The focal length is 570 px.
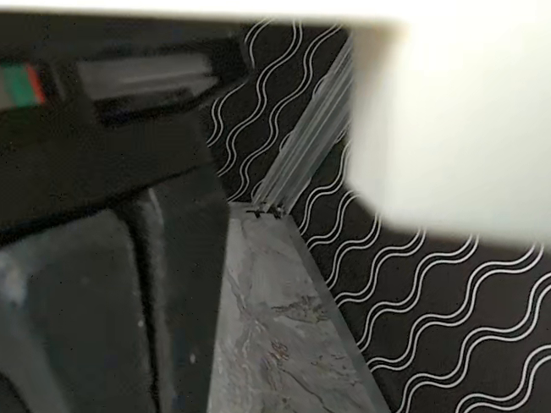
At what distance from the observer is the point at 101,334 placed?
78mm

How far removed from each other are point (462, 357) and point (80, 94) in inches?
22.32

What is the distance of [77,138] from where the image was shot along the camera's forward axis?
0.255 ft

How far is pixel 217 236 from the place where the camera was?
9.8 cm

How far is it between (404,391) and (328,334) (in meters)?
0.093

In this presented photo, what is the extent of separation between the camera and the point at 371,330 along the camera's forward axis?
2.199 ft

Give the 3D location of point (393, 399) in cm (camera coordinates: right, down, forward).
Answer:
(11.9, 19.6, 64.2)

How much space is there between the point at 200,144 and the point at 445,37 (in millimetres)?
63

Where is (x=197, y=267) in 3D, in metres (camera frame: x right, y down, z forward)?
(-0.014, 0.010, 0.094)

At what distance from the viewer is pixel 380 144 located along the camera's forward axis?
4.5 cm

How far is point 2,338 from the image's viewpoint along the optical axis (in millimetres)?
70

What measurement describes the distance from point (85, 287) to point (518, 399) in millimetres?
546

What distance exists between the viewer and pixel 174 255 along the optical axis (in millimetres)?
90

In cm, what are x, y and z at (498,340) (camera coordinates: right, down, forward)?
(19.3, 11.6, 56.4)

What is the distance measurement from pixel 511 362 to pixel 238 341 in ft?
0.795

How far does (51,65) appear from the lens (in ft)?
0.256

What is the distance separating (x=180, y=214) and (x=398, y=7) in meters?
0.056

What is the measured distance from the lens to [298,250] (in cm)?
73.4
